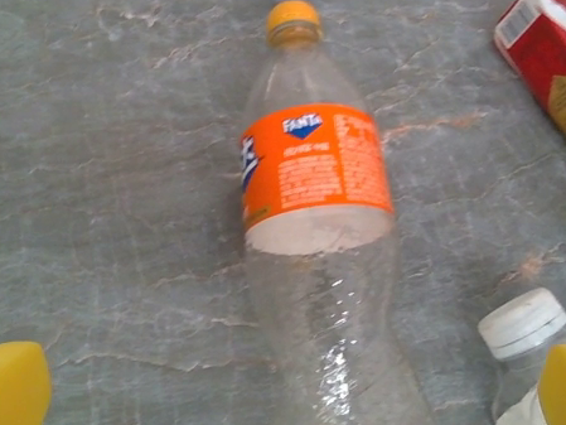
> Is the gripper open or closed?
Open
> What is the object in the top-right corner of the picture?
A red box with a barcode
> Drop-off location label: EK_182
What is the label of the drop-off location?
The drop-off location is labelled EK_182.
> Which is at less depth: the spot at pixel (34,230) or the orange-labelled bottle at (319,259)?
The orange-labelled bottle at (319,259).
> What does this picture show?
An empty-looking clear Fanta bottle with an orange label lies on a grey, veined surface, with a white-capped bottle and part of a red box at the right and yellow gripper tips at the lower edges.
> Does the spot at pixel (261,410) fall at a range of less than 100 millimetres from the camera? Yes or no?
No.
